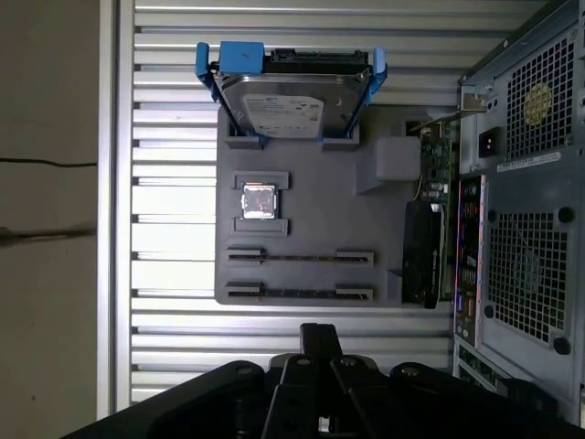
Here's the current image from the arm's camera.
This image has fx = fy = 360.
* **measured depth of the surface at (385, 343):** 14.9 inches
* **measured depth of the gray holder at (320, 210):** 14.5 inches
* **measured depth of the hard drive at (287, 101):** 10.2 inches
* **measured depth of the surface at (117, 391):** 15.0 inches
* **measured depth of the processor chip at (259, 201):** 14.1 inches
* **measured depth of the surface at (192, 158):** 14.9 inches
